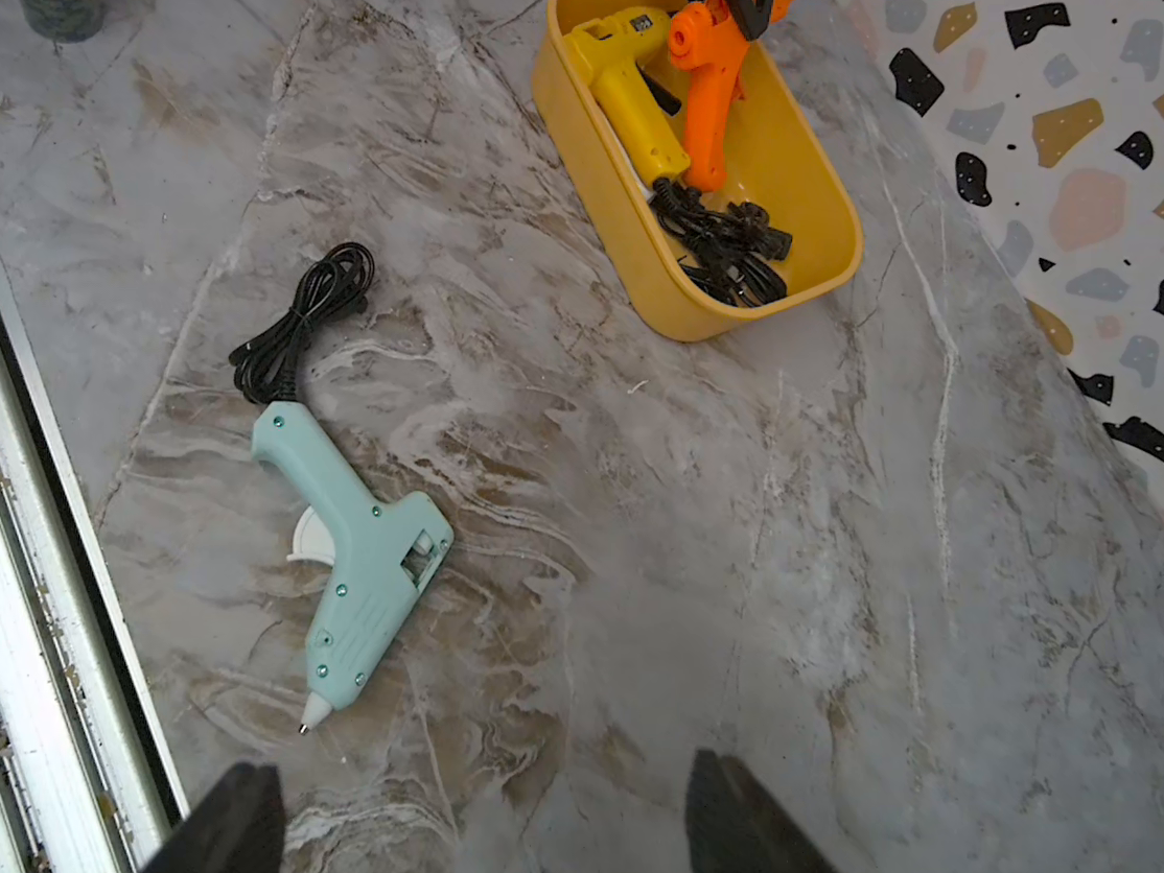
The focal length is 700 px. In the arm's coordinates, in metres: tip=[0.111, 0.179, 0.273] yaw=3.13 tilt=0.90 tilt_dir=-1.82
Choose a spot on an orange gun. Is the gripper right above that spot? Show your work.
Orange gun: pixel (708, 47)
Spot straight below the gripper: (329, 734)
Offset right in the image ≈ 0.177 m
Offset up in the image ≈ 0.347 m
Image right, in the arm's axes = (cos(yaw), sin(yaw)) = (cos(3.13), sin(3.13)) = (-1.000, 0.012)
Image up, in the arm's axes = (-sin(yaw), cos(yaw)) = (-0.012, -1.000)
Move = offset right × image right + offset up × image up = 0.177 × (-1.000, 0.012) + 0.347 × (-0.012, -1.000) = (-0.181, -0.345) m
Goal = tip + move = (0.111, 0.179) + (-0.181, -0.345) = (-0.070, -0.166) m
Distance to move = √((-0.181)² + (-0.345)²) = 0.390 m
Lined up (within 0.02 m)? 0.390 ≥ 0.02, so no
